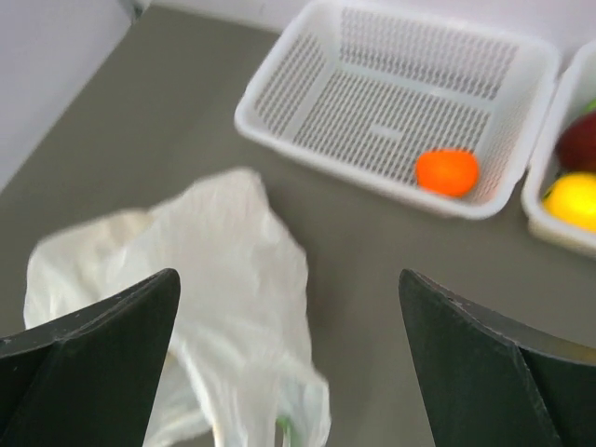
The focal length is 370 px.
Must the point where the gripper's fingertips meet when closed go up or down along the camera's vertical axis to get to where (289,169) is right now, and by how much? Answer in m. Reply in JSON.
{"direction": "up", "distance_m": 0.106}

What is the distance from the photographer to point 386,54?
1.836ft

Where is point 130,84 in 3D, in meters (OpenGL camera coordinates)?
(-0.321, 0.273, -0.694)

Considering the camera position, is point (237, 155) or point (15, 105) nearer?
point (237, 155)

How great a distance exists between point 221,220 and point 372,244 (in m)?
0.204

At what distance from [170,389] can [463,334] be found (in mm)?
404

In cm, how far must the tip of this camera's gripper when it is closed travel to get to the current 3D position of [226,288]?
22.8

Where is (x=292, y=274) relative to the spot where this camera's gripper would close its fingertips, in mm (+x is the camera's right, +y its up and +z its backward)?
(-2, -32, -248)

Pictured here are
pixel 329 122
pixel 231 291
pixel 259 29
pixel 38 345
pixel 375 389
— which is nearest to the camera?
pixel 38 345

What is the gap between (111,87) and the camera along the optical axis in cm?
70.1

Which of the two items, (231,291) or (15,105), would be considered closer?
(231,291)

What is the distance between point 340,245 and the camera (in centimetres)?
49.9

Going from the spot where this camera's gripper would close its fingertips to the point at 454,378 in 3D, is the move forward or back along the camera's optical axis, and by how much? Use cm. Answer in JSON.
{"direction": "back", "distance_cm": 5.1}

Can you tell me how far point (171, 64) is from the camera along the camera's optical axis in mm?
693

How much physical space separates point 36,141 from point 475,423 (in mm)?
888

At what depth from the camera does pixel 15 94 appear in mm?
682

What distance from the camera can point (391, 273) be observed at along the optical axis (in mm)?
472

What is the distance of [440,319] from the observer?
0.355ft

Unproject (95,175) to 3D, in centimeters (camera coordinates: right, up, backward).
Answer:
(-34.9, 8.8, -62.4)

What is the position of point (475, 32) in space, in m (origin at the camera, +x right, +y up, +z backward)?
(0.231, 0.253, -0.470)

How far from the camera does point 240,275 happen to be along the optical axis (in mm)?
377

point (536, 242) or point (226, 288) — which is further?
point (536, 242)

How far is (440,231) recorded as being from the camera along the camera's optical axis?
481 mm

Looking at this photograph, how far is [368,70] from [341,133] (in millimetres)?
126

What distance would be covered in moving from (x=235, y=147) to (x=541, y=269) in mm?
464

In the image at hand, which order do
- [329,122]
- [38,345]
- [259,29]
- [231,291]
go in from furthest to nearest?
[259,29] > [329,122] > [231,291] > [38,345]

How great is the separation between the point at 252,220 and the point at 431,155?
9.51 inches
